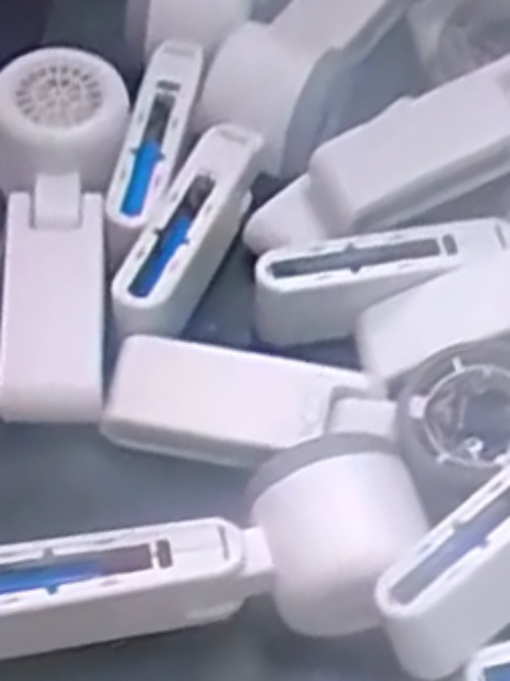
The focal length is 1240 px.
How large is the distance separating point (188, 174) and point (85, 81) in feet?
0.179

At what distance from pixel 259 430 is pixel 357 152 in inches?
4.95

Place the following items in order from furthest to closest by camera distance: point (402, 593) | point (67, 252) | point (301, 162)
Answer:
1. point (301, 162)
2. point (67, 252)
3. point (402, 593)

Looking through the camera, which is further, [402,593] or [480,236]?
[480,236]

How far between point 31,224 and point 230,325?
9.3 cm

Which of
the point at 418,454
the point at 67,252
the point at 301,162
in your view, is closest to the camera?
the point at 418,454

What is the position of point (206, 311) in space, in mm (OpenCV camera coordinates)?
(-19, -11, 497)

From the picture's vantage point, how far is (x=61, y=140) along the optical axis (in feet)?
1.598

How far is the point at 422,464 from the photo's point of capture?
431 mm

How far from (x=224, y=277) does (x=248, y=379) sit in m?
0.065

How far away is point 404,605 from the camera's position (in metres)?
0.381

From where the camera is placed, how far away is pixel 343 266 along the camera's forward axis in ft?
1.595

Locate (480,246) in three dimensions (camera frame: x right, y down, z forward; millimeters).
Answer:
(85, -34, 487)

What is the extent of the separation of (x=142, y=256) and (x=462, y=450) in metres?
0.139

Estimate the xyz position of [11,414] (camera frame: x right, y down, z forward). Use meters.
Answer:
(-0.092, 0.027, 0.462)

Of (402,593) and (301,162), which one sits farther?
(301,162)

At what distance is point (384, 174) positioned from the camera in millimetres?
499

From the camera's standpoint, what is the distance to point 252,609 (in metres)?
0.427

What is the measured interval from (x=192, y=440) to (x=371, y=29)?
0.233 metres

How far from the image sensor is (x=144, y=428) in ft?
1.494

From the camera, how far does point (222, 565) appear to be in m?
0.406

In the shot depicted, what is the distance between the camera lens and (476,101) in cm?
51.1

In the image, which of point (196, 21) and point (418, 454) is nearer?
point (418, 454)
